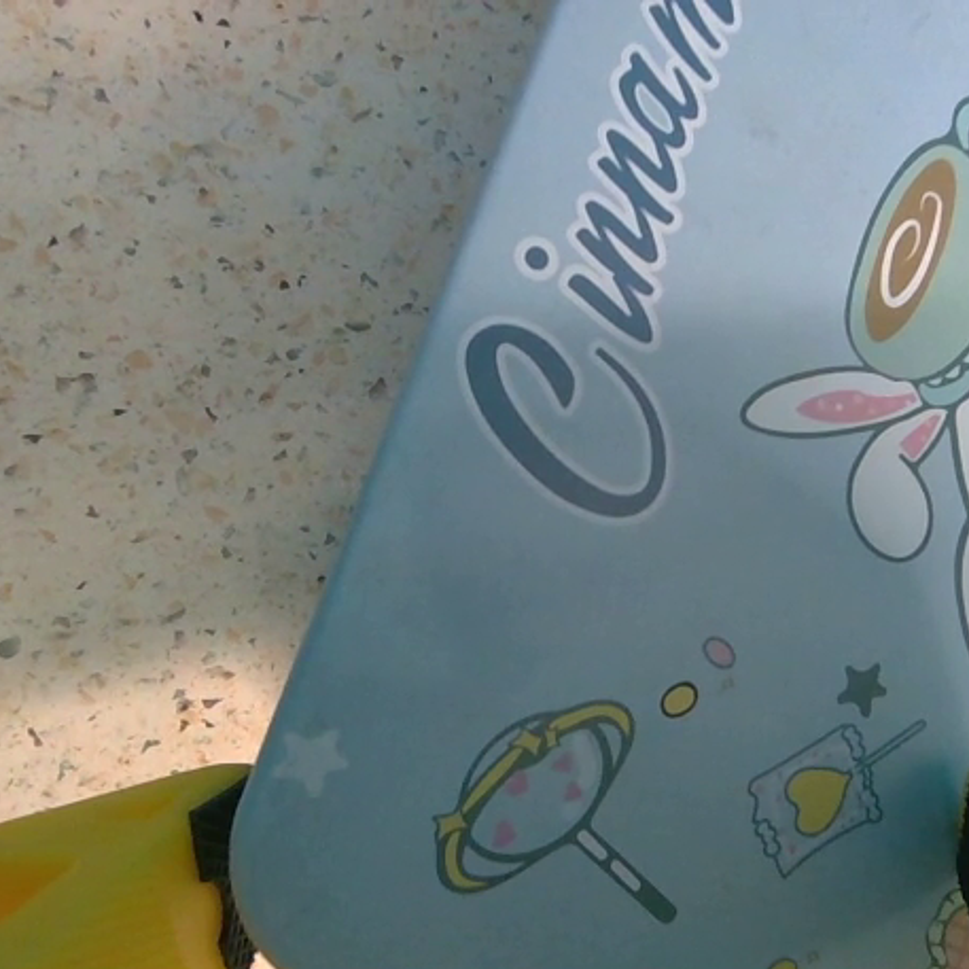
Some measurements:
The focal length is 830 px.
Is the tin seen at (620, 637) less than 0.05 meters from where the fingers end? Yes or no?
yes
